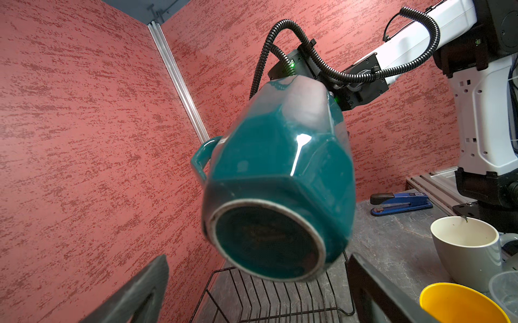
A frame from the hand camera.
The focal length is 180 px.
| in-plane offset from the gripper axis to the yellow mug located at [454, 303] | right: 29.0 cm / down: 20.9 cm |
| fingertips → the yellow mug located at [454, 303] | 36.8 cm |
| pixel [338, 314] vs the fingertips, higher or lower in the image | lower |
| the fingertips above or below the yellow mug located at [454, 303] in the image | above |
